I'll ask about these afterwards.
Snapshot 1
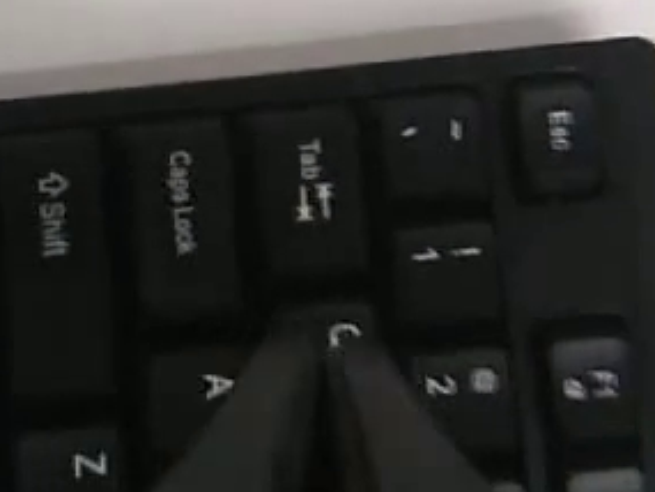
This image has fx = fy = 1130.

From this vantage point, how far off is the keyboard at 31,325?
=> ~16.4 cm
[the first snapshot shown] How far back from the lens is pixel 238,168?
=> ~16.8 cm
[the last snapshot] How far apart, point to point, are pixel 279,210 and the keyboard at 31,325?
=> ~3.9 cm
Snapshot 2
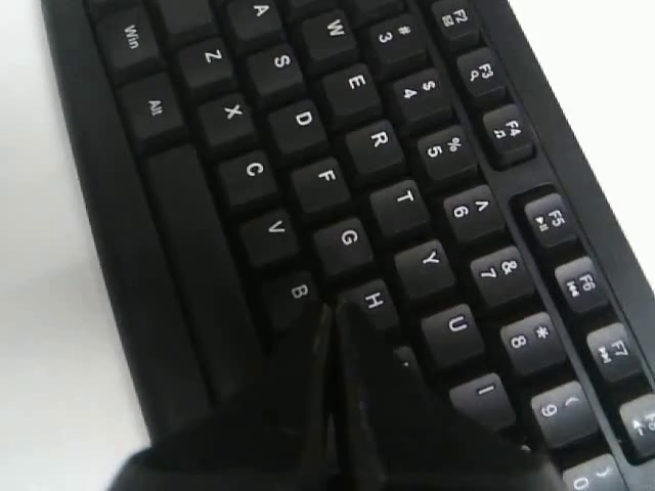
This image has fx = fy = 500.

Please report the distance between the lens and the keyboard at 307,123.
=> ~15.0 cm
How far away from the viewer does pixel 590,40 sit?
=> ~17.7 cm
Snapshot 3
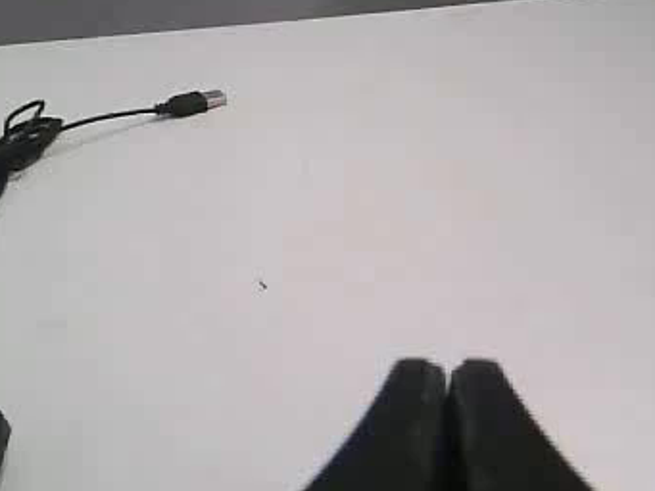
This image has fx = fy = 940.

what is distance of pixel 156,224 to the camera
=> ~47.6 cm
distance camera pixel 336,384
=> ~37.3 cm
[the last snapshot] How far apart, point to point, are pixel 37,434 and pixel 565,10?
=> ~46.5 cm
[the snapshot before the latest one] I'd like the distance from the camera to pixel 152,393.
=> ~14.2 cm
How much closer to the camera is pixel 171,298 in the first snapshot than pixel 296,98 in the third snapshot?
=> 41.1 cm
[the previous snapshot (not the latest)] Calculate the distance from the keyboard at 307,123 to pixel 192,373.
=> ~7.9 cm
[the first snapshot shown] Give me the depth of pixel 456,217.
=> ~16.9 cm
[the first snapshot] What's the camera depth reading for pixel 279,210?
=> ~16.7 cm
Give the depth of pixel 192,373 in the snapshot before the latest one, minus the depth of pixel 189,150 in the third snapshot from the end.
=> -2.7 cm
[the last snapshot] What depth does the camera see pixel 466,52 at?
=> ~61.3 cm
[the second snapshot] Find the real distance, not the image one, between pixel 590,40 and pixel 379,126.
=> ~8.8 cm
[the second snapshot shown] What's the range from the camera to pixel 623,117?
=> ~17.2 cm
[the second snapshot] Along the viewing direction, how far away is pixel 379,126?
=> ~14.9 cm
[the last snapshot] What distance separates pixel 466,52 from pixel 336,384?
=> ~31.3 cm
